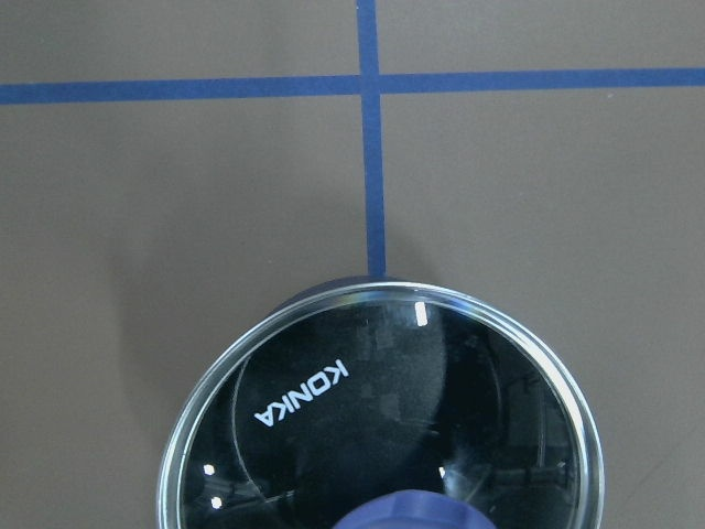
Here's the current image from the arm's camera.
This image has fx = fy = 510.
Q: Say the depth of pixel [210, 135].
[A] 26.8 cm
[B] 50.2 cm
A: A
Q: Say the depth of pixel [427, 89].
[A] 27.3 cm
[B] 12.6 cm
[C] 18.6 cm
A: A
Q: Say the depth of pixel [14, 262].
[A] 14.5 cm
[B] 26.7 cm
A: B
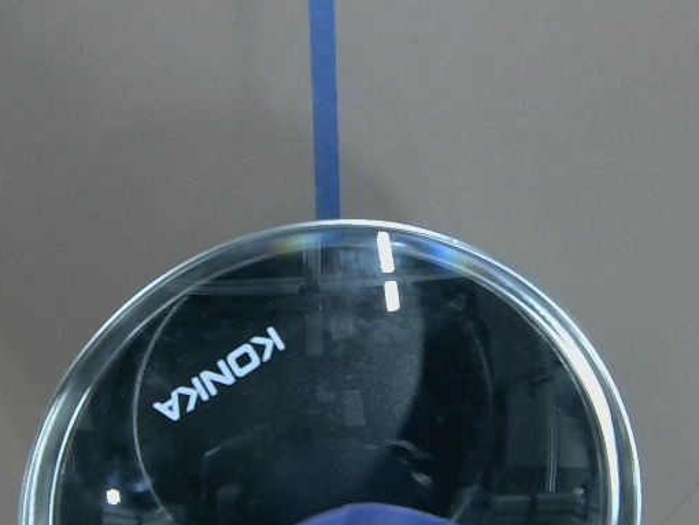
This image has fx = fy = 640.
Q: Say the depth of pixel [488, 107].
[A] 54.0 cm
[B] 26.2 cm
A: B
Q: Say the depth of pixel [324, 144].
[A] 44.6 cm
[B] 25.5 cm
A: B
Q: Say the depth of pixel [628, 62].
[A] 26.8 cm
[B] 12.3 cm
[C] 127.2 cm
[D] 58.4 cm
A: A
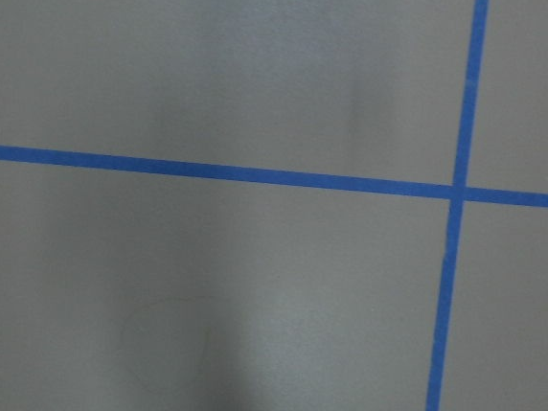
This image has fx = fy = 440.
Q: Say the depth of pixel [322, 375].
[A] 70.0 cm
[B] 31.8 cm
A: B
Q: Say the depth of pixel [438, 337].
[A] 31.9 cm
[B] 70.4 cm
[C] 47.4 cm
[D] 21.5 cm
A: A
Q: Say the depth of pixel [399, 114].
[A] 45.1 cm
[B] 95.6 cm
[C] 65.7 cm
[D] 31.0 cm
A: D
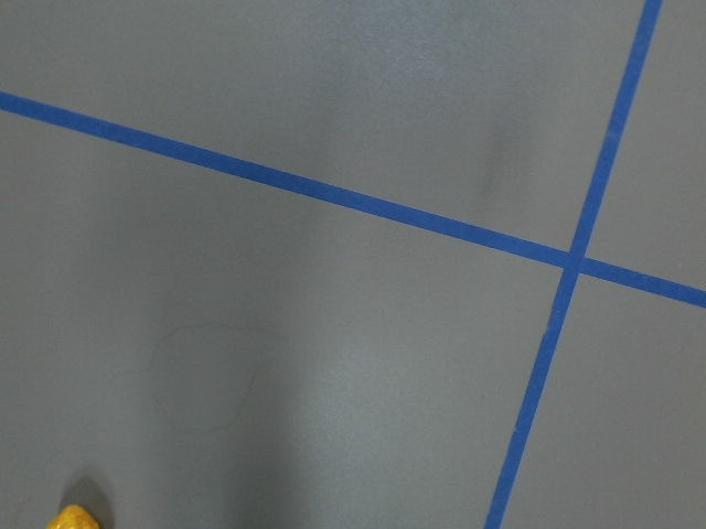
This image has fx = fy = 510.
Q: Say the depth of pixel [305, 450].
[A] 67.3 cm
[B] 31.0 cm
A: B
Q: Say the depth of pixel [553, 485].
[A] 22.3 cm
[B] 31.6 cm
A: B
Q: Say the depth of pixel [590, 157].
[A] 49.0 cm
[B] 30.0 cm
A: B
